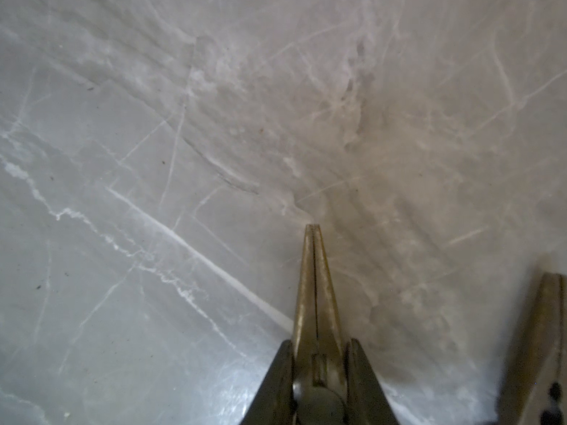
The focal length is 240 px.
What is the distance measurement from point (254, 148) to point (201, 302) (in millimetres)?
64

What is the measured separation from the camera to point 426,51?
0.087 meters

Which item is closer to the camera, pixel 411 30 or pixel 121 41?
pixel 411 30

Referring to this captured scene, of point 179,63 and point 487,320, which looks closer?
point 487,320

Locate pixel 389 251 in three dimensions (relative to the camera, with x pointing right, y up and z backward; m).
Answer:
(0.041, -0.014, -0.091)

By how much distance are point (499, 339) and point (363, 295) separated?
0.052m

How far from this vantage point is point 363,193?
0.305ft

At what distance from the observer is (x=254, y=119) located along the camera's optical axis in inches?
4.01

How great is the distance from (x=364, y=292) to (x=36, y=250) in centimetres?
14.4

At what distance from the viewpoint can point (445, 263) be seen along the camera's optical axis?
0.283 ft

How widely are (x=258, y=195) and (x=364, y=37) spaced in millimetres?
71

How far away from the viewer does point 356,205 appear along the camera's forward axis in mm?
93

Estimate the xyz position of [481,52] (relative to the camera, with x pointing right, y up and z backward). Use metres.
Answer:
(0.074, 0.056, -0.082)

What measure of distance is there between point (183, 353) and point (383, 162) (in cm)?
11.2

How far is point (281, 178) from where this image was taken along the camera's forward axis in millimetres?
100

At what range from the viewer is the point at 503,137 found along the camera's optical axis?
0.081 m

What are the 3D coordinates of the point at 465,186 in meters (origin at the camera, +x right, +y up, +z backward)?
(0.069, 0.009, -0.084)

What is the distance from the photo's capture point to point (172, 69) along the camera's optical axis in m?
0.109

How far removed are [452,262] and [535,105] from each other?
0.200 ft

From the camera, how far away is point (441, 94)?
0.086 metres
